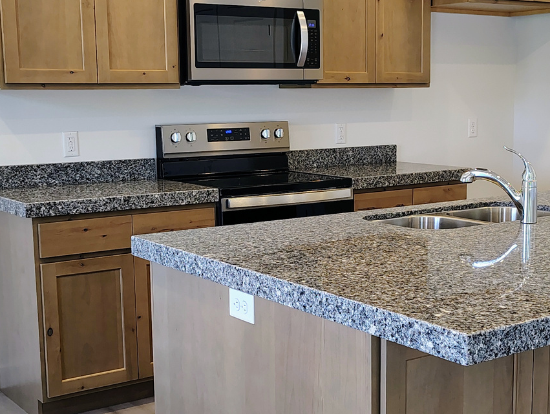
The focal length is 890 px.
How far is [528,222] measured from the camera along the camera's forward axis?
8.26 ft

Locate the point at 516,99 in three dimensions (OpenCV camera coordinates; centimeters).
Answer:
(151, -67, 549)

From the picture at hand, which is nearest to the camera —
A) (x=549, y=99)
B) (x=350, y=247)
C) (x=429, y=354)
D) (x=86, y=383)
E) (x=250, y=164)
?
(x=429, y=354)

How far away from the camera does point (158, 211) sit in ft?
11.9

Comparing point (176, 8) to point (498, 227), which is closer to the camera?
point (498, 227)

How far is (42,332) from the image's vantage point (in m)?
3.44

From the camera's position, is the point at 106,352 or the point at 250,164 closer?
the point at 106,352

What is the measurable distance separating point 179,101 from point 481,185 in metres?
2.03

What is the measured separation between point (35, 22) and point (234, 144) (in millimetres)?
1151

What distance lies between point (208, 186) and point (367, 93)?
56.0 inches

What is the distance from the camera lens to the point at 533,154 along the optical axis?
17.7 feet

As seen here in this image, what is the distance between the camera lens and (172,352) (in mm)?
2381

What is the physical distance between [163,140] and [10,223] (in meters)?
0.86

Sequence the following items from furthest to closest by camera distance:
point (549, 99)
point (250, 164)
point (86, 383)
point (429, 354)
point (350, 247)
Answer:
point (549, 99) > point (250, 164) > point (86, 383) > point (350, 247) > point (429, 354)

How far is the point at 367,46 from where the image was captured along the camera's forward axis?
4563 millimetres

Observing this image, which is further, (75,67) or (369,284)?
(75,67)

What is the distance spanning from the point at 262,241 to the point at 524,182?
2.70ft

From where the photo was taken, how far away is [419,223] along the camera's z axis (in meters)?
2.76

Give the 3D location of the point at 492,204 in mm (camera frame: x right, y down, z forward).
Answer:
(764, -9, 3079)

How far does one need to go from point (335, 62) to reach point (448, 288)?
2.93 meters

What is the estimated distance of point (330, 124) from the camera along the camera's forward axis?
475 cm

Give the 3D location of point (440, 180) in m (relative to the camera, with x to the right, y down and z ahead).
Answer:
(0.84, -0.13, 4.44)

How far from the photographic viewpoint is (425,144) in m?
5.14
